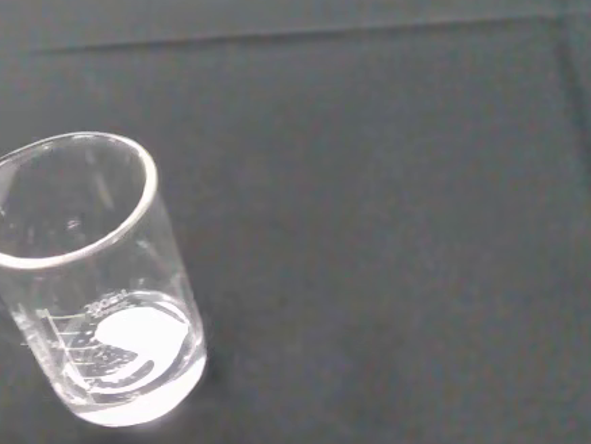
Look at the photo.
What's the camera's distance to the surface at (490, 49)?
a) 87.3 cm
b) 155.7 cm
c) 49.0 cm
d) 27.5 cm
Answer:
c
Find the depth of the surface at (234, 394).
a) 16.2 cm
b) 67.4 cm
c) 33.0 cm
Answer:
c
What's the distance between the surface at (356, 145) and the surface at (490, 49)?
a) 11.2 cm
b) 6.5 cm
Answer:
a
